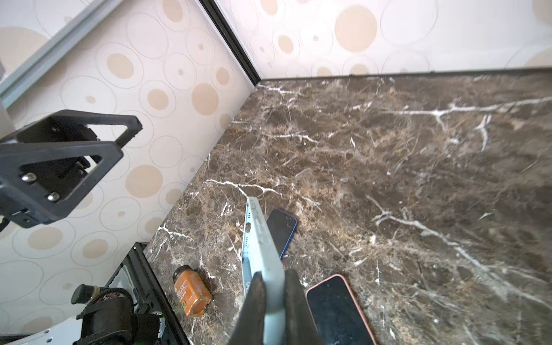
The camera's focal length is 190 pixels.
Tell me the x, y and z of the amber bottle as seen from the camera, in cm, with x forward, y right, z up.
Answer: (39.5, -17.1, -23.7)
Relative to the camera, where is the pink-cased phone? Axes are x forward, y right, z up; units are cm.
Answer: (31.8, 10.3, -16.1)
